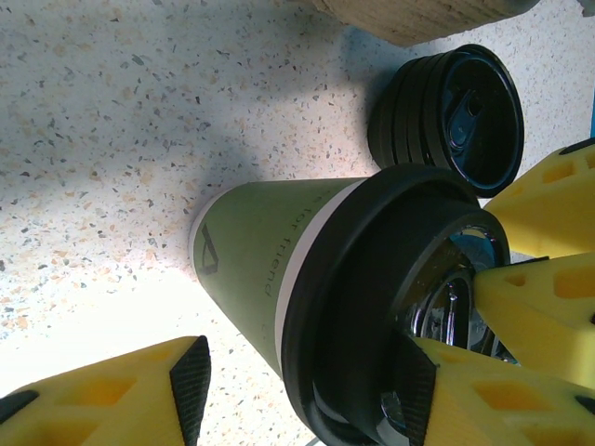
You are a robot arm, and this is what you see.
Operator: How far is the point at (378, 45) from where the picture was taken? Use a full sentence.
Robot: The range from the camera to the point at (378, 45) is 0.232 m.
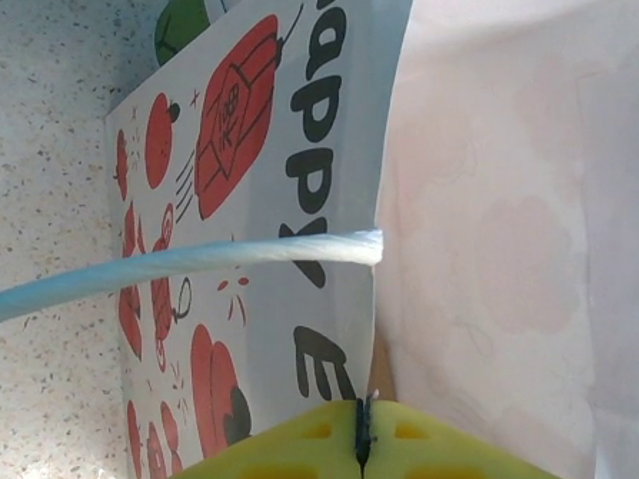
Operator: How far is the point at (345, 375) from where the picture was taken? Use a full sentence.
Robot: The range from the camera to the point at (345, 375) is 0.097 m.
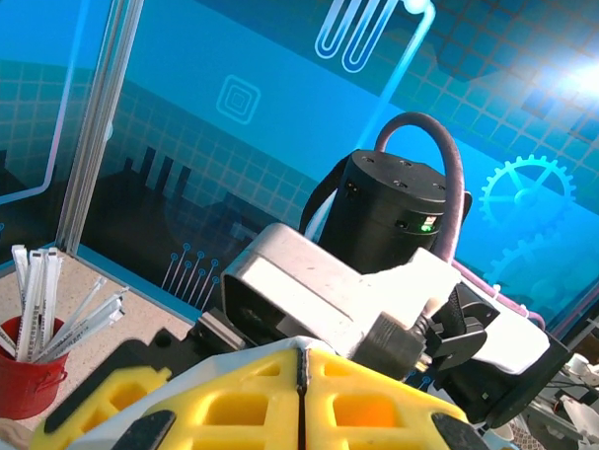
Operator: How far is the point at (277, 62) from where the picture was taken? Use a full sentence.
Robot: The range from the camera to the point at (277, 62) is 0.695 m.
